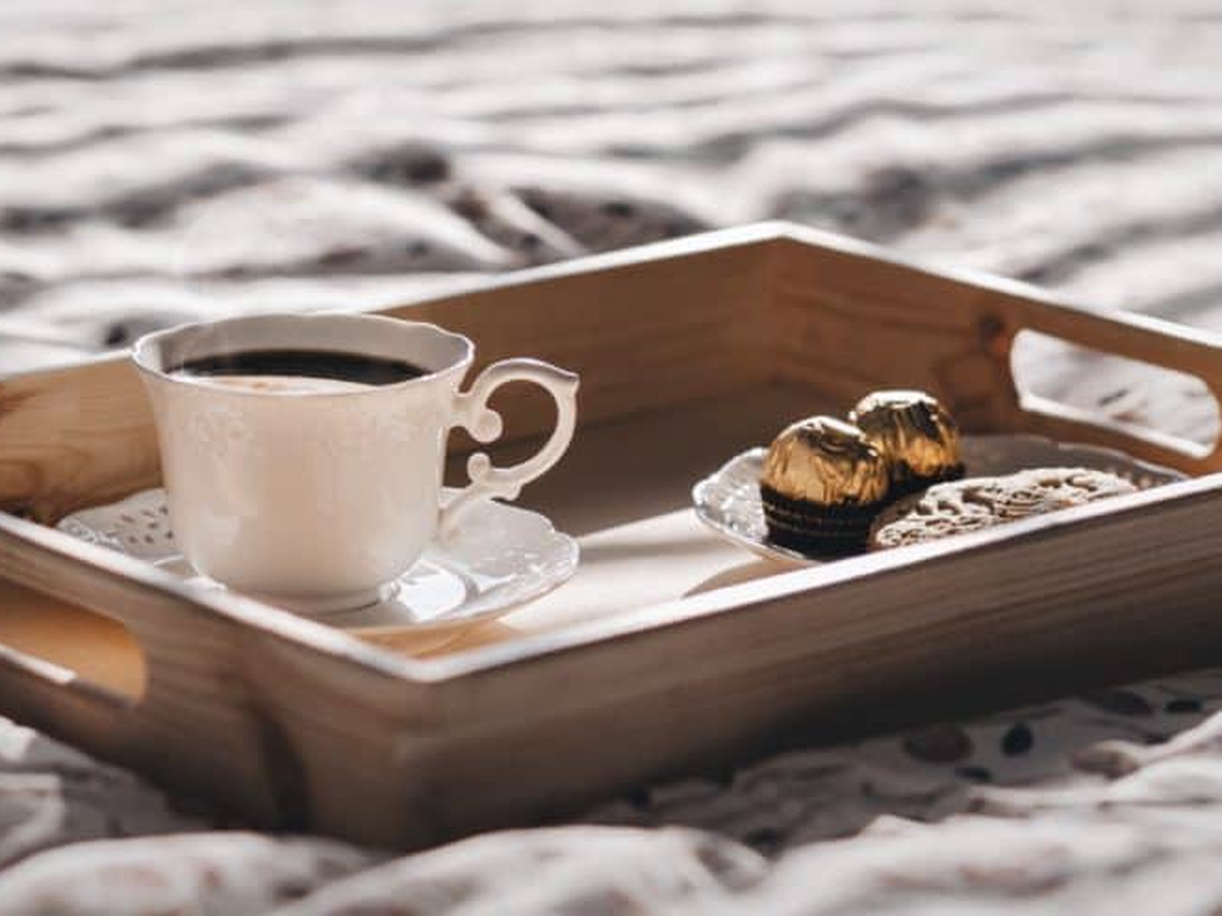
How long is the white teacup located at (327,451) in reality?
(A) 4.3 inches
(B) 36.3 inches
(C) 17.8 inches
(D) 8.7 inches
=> (A) 4.3 inches
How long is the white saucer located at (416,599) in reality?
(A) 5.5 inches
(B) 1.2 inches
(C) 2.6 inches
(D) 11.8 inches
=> (A) 5.5 inches
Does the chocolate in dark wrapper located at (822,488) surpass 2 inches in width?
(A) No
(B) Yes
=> (A) No
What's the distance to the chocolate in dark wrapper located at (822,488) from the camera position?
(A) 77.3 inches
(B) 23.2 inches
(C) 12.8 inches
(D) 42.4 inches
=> (D) 42.4 inches
